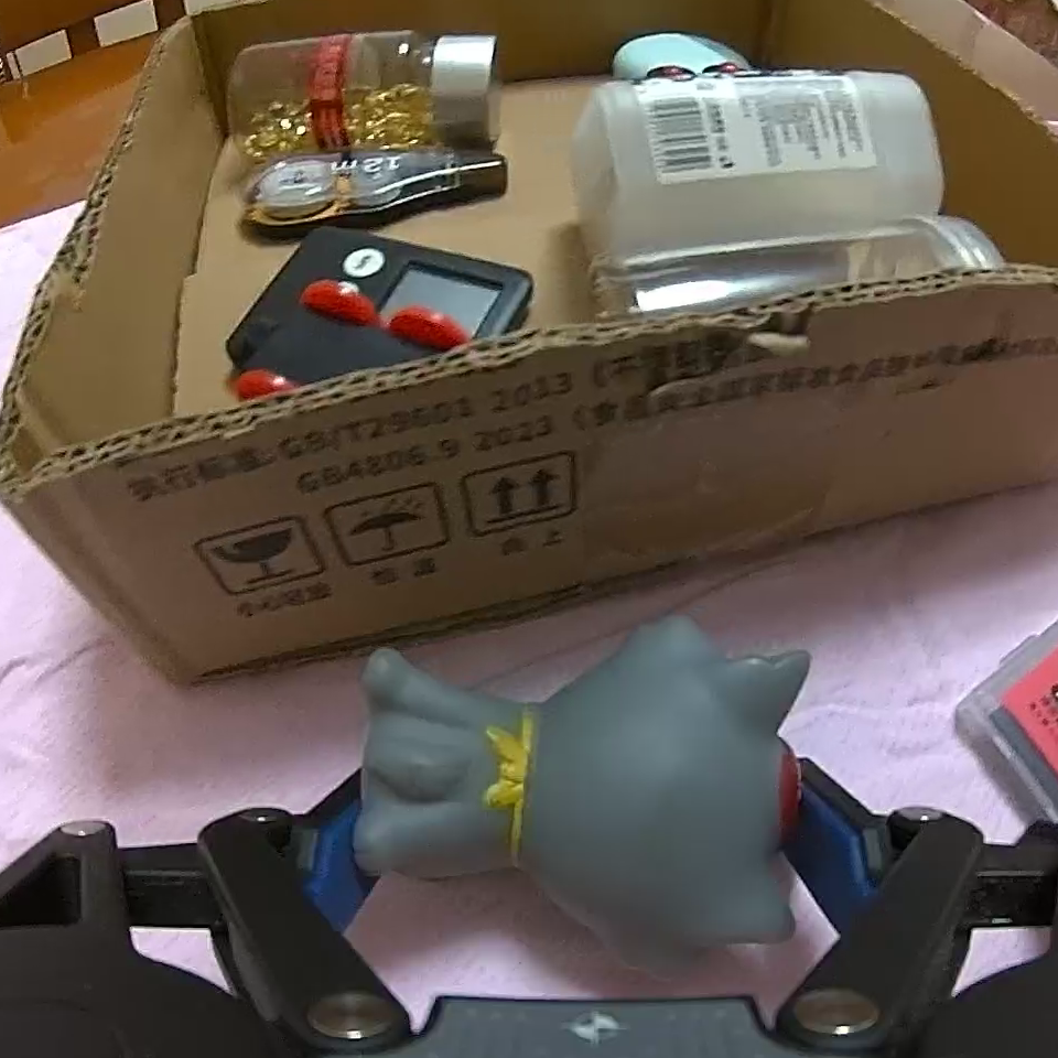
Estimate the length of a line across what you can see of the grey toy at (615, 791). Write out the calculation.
Physical size ≈ 7.0 cm
Edge pixels: (363, 778), (797, 802)
Apparent size = √((797 - 363)² + (802 - 778)²) = 435 px
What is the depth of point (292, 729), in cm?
16.7
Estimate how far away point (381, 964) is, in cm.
14.3
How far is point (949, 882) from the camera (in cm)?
8.1
